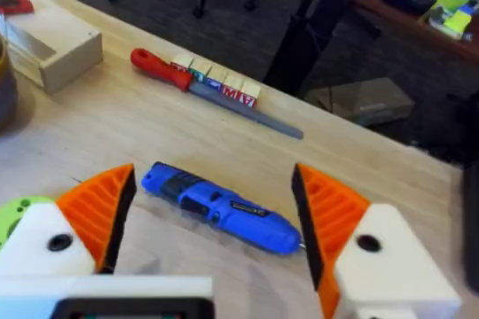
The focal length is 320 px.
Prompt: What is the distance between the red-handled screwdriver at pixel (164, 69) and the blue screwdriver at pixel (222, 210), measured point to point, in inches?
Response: 10.1in

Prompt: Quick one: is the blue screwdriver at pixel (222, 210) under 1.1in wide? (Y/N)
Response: N

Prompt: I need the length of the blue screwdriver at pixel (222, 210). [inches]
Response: 7.9in

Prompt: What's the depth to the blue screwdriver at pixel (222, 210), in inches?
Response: 15.0in

